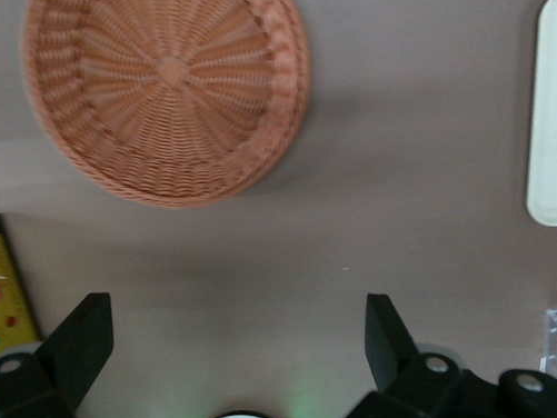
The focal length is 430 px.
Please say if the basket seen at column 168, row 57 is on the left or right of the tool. Should be left.
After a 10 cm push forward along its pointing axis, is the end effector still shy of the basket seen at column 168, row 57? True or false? true
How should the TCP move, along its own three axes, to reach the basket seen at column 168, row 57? Move 10.4 cm to the left, 11.5 cm up and 34.0 cm forward.
